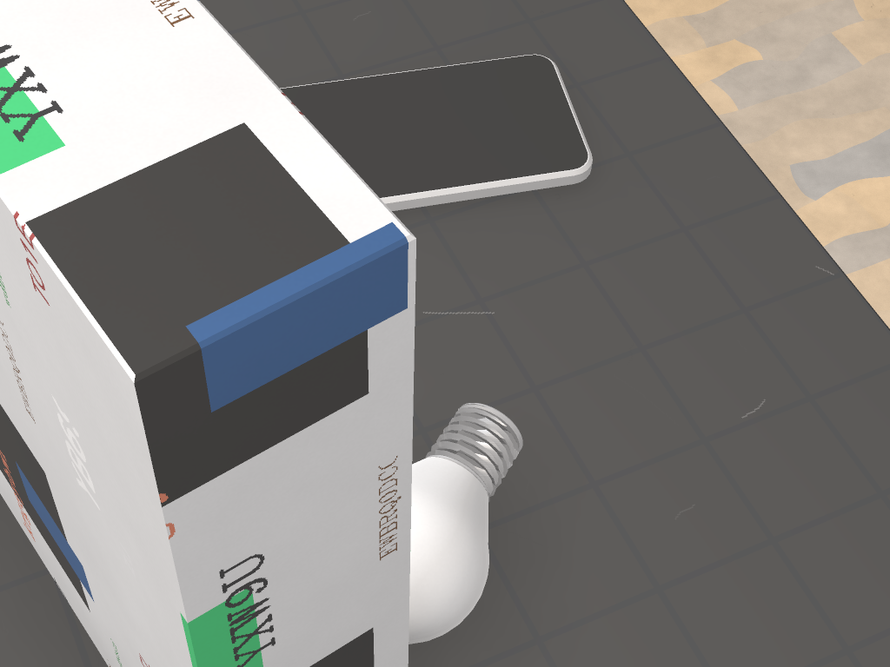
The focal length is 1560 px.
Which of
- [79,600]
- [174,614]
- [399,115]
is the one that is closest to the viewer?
[174,614]

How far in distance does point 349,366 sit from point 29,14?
9.6 centimetres

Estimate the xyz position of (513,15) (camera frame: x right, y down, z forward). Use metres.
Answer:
(0.030, -0.142, 0.692)

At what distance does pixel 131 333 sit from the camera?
26.0 cm

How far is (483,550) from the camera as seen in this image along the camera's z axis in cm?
48.3

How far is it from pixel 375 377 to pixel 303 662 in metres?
0.101

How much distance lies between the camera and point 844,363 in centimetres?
57.8

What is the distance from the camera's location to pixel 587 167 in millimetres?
626

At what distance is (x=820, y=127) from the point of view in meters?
1.878

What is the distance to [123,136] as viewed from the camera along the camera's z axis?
28.8cm

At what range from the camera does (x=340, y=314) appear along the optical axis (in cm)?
27.8

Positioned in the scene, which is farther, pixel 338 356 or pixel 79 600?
pixel 79 600

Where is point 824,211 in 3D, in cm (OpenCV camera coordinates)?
(43.8, -14.1, 179.4)

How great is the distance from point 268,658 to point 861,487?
265 mm

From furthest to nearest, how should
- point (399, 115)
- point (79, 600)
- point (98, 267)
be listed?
point (399, 115) > point (79, 600) > point (98, 267)

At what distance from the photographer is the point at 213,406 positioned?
0.273 metres

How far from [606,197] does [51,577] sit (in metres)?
0.263

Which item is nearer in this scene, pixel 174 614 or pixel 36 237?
pixel 36 237

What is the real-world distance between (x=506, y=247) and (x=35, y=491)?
9.11 inches

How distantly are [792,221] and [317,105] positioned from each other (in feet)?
0.652

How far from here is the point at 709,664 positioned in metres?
0.502

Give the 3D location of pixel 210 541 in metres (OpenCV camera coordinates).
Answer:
(-0.046, 0.041, 0.305)
